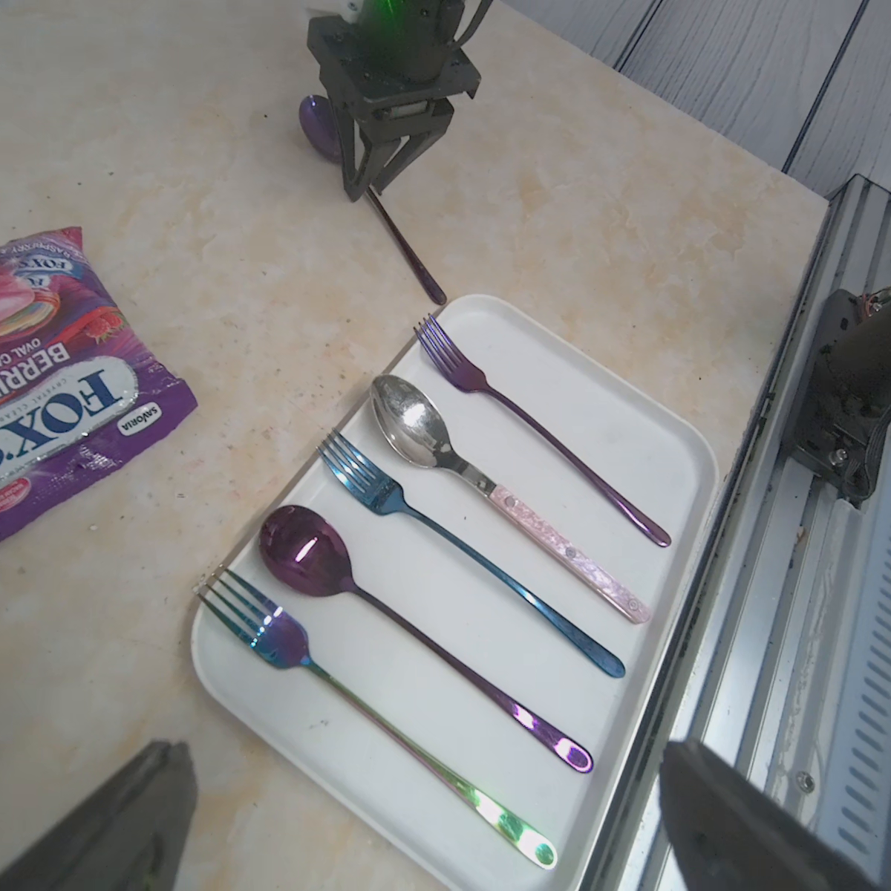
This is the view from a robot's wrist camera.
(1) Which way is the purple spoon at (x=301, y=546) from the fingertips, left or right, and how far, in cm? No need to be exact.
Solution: left: 5
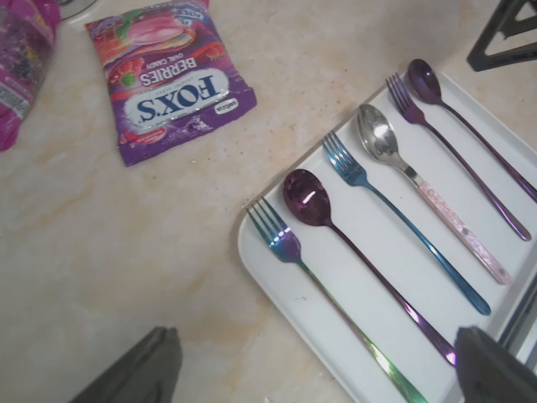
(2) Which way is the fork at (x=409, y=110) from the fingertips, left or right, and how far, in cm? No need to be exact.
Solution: right: 12
